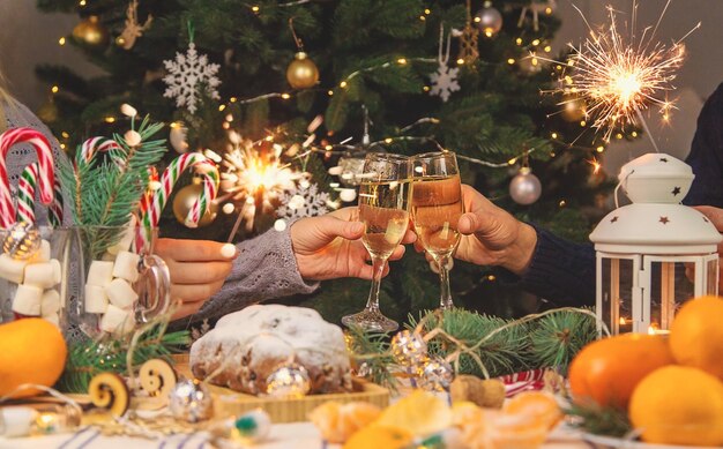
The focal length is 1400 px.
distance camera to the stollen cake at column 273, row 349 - 120.3 cm
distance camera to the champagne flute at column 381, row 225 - 153.5 cm
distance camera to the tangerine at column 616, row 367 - 112.3 cm
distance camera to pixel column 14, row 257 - 124.0 cm
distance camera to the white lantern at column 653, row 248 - 132.1 cm
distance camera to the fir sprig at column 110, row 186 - 133.2 cm
